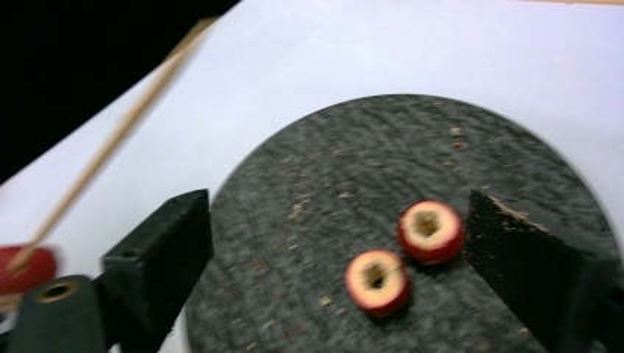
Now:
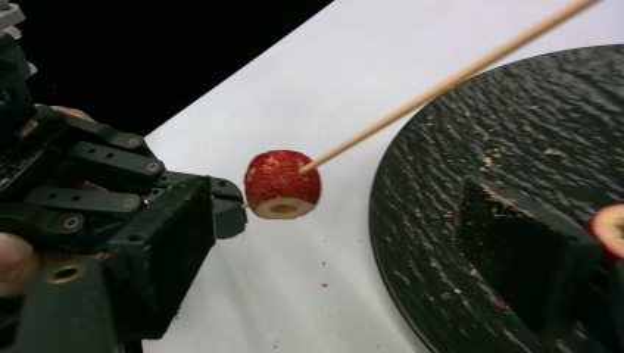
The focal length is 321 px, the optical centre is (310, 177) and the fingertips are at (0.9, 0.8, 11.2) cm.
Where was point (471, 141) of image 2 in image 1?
[287, 187]
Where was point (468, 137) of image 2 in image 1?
[286, 182]
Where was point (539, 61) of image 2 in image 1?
[350, 105]
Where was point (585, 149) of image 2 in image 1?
[367, 192]
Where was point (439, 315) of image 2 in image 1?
out of view
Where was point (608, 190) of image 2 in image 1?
[379, 231]
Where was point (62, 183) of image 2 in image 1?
out of view
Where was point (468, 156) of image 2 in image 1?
[283, 203]
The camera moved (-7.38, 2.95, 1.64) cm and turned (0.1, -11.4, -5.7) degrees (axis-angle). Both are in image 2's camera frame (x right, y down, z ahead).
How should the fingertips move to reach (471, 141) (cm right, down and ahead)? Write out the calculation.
In image 1: (287, 187)
Lens distortion: small
Without the rotation = (287, 187) rotated by (-0.1, 11.4, 5.7) degrees = (350, 188)
Shift in x = 350 - 471 = -121 px
Pixels from centre = 350 - 310 = 40 px
Depth = (focal length × move right - pixels from centre × move ahead) / shift = (321 × (-7.38) - 40 × 1.64) / (-121) = (-2368.98 - 65.6) / (-121) = -2434.58 / (-121) = 20.1 cm
Right of the camera = (x - centre x) × depth / focal length = (471 - 310) × 20.1 / 321 = 10.1 cm
Down from the camera = (y - centre y) × depth / focal length = (141 - 177) × 20.1 / 321 = -2.3 cm
Offset = (right, down, depth) - fingertips = (10.1, -2.3, 20.1) - (0.9, 0.8, 11.2) = (9.2, -3.1, 8.9) cm
Between the fingers? no
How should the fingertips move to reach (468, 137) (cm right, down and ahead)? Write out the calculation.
In image 1: (286, 182)
Lens distortion: small
Without the rotation = (286, 182) rotated by (-0.1, 11.4, 5.7) degrees = (350, 183)
Shift in x = 350 - 468 = -118 px
Pixels from centre = 350 - 310 = 40 px
Depth = (focal length × move right - pixels from centre × move ahead) / shift = (321 × (-7.38) - 40 × 1.64) / (-118) = (-2368.98 - 65.6) / (-118) = -2434.58 / (-118) = 20.6 cm
Right of the camera = (x - centre x) × depth / focal length = (468 - 310) × 20.6 / 321 = 10.1 cm
Down from the camera = (y - centre y) × depth / focal length = (137 - 177) × 20.6 / 321 = -2.6 cm
Offset = (right, down, depth) - fingertips = (10.1, -2.6, 20.6) - (0.9, 0.8, 11.2) = (9.2, -3.4, 9.4) cm
Between the fingers? no
